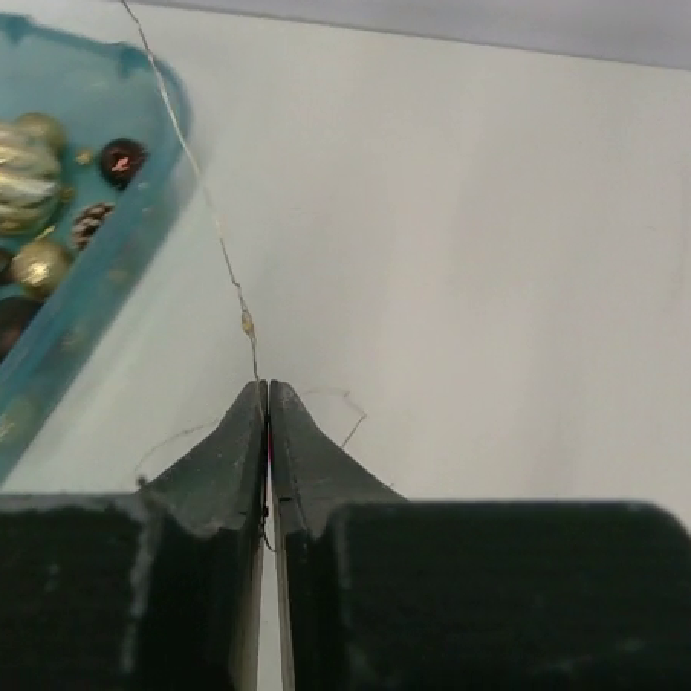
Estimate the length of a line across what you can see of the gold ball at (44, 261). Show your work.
Physical size: about 3.6 cm
Opposite edges: (21, 285), (62, 244)
Apparent size = sqrt((62 - 21)^2 + (285 - 244)^2) = 58 px
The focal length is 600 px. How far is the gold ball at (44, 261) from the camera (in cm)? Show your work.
Depth = focal length * physical size / apparent size = 600 * 3.6 / 58 = 37.2 cm
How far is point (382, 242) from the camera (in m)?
0.39
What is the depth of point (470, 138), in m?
0.41
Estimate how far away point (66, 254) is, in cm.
38.3
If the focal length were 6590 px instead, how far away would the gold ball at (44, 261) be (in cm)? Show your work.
Depth = focal length * physical size / apparent size = 6590 * 3.6 / 58 = 409.0 cm
